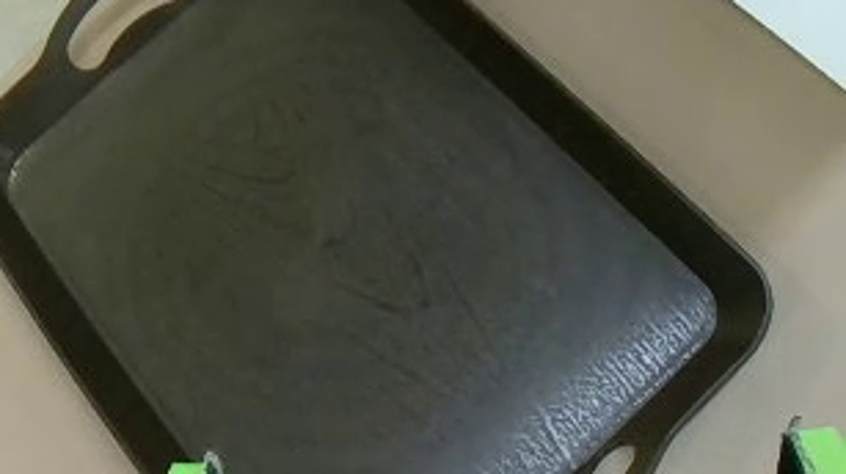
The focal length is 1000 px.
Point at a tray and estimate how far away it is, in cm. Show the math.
Pixel: (323, 241)
Edge pixels: (137, 468), (539, 66)
Size in pixels = √((539 − 137)² + (468 − 66)²) = 569 px
True size ≈ 29.2 cm
Depth = focal length × true size / size in pixels = 1000 × 29.2 / 569 = 51.3 cm
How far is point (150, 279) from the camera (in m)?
0.526
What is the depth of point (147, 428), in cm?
48.9
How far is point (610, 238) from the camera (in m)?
0.499
